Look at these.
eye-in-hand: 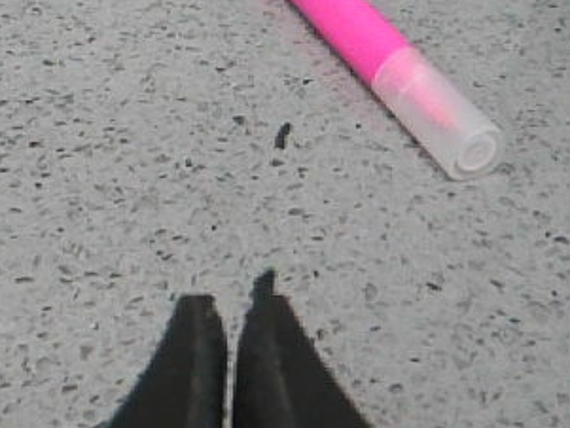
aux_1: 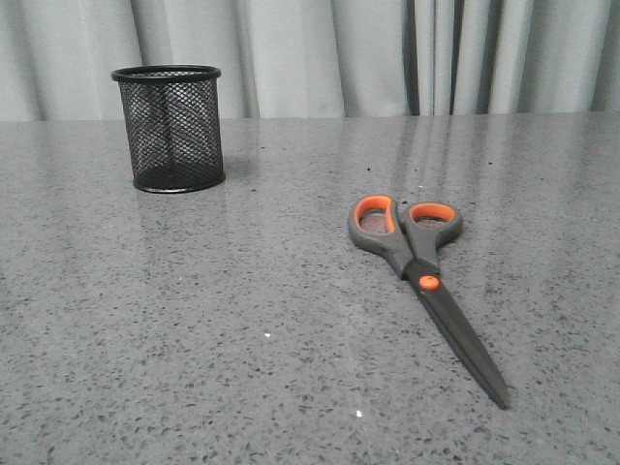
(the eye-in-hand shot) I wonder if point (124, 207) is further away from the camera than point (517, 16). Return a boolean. False
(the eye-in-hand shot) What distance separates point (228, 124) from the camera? About 22.7 cm
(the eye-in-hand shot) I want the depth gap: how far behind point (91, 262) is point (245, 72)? About 5.6 cm
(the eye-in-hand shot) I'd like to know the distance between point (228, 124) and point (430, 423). About 9.0 cm
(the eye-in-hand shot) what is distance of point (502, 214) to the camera About 21.1 cm
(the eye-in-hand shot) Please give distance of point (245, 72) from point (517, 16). About 9.0 cm
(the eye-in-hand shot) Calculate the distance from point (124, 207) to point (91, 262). About 1.7 cm
